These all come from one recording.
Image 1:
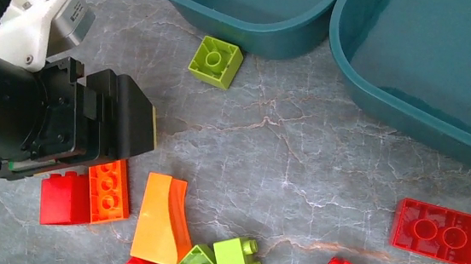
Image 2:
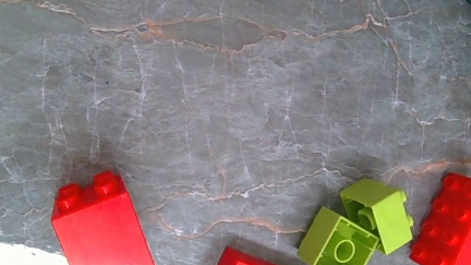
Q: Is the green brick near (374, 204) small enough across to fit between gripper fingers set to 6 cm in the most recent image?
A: Yes
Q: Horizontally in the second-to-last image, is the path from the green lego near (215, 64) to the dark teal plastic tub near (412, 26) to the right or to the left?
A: Right
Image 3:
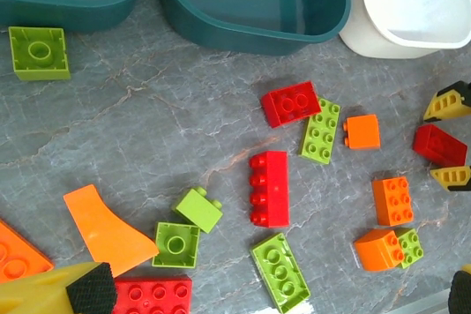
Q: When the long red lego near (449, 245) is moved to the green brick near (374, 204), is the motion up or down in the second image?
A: Up
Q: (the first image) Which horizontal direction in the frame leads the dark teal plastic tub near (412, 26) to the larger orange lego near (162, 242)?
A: Left
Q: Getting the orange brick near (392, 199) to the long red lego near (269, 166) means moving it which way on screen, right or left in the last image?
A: Left
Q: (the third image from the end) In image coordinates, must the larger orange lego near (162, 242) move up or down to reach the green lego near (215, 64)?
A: Up
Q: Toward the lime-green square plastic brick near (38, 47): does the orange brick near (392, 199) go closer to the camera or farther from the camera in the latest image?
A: Closer
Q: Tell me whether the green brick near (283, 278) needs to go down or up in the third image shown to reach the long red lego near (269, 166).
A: Up
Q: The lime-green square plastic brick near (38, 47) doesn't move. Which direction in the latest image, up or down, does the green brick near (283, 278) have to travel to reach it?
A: Up
